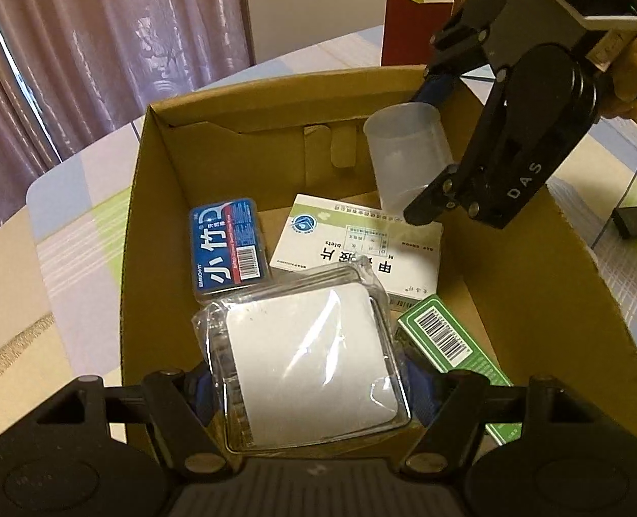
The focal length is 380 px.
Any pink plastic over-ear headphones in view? no
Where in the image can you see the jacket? The camera can't see the jacket from here.
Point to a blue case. x=229, y=248
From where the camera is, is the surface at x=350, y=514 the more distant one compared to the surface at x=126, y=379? no
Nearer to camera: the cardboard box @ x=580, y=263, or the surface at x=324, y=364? the surface at x=324, y=364
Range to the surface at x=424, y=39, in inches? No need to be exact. 13in
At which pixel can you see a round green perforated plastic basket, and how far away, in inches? I can't find the round green perforated plastic basket in this picture.
